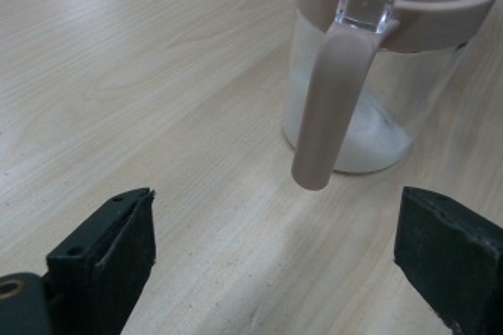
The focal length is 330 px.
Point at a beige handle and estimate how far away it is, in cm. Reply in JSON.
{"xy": [349, 47], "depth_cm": 10.7}
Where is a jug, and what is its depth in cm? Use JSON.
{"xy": [396, 37], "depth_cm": 11.8}
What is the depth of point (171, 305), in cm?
14.2
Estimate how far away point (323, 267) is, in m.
0.155
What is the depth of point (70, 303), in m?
0.063
